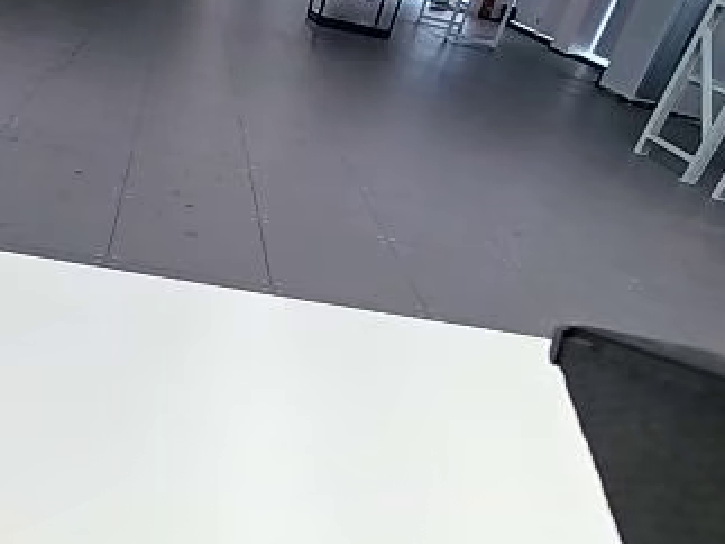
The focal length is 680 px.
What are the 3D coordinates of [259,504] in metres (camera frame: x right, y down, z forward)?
(-0.046, 0.104, 0.299)

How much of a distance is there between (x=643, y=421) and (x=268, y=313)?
36.7 cm

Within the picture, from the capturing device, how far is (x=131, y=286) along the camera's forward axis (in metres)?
0.420

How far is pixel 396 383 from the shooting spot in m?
0.420

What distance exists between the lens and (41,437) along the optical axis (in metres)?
0.286

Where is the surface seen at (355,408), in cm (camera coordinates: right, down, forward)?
(-0.4, 7.6, 38.4)

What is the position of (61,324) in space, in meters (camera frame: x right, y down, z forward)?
(-0.169, 0.030, 0.361)

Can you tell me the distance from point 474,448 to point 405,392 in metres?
0.050

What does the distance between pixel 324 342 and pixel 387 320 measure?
6.7cm

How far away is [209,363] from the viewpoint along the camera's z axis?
1.234 ft

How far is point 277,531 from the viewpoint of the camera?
290 millimetres

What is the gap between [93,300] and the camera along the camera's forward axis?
1.286 feet

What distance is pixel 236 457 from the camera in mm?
319

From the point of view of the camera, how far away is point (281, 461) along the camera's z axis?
328 millimetres

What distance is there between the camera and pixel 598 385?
3.78 inches
